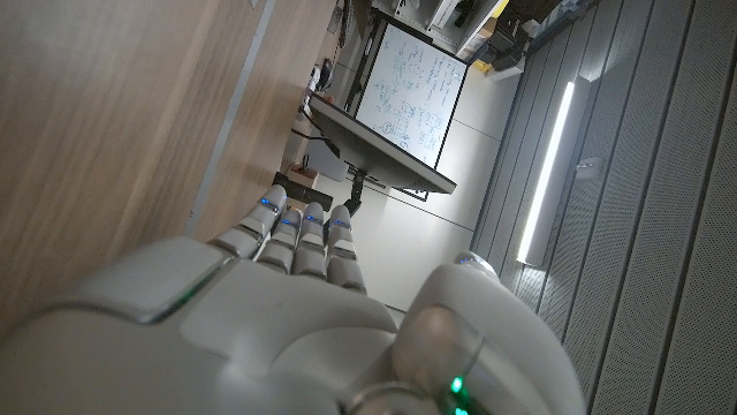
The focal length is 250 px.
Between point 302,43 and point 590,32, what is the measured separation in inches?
96.71

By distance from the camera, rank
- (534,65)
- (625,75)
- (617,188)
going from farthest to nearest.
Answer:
(534,65) > (625,75) > (617,188)

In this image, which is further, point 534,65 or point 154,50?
point 534,65

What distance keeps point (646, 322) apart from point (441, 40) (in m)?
2.234

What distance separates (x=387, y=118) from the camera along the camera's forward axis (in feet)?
6.868

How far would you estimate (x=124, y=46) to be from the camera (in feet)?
0.403

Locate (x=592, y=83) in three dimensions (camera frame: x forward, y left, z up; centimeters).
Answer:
(169.5, -152.1, 79.8)

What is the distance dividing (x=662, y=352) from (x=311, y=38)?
5.241 ft

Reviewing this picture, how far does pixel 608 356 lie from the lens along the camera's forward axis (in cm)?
117.8

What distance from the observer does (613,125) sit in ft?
4.844

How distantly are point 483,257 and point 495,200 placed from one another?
50.3 centimetres

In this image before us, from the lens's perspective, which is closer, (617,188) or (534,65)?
(617,188)

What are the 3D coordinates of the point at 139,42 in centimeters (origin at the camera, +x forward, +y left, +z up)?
(13.0, 11.4, 8.1)

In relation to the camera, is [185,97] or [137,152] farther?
[185,97]

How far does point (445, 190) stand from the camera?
1.932 ft

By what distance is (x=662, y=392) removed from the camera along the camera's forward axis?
98.0cm

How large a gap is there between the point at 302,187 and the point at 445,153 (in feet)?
7.046

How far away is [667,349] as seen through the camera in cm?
100.0

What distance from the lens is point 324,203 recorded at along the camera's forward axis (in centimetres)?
56.7

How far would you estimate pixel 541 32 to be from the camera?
2267 millimetres

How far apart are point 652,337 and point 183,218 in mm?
1650

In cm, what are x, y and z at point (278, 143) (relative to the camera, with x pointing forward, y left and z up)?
(43.9, 14.7, 11.2)

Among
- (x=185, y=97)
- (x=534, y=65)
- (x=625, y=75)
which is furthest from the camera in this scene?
(x=534, y=65)
